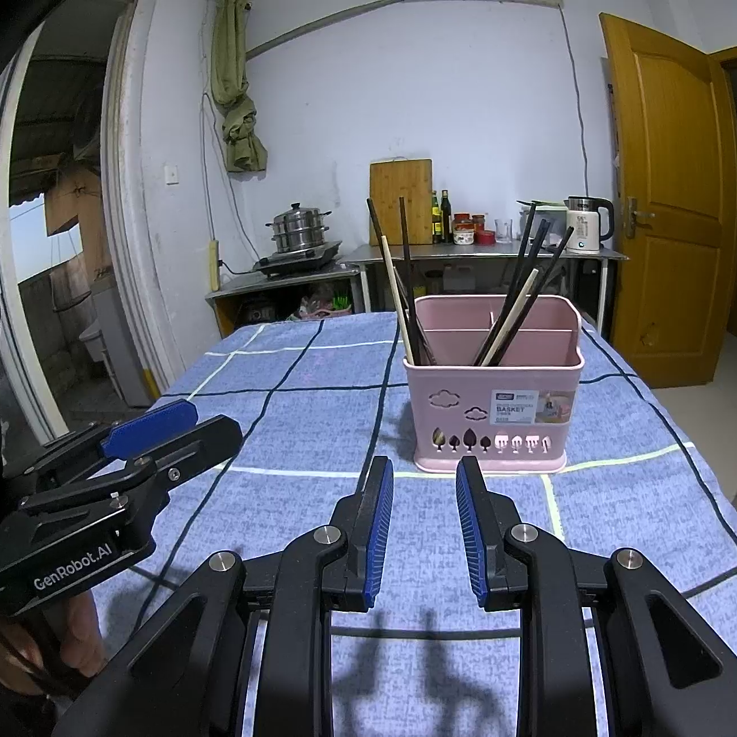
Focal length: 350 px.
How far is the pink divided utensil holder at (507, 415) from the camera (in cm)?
28.3
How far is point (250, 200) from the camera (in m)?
1.563
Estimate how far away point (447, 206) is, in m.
1.530
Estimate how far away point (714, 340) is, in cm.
144.8
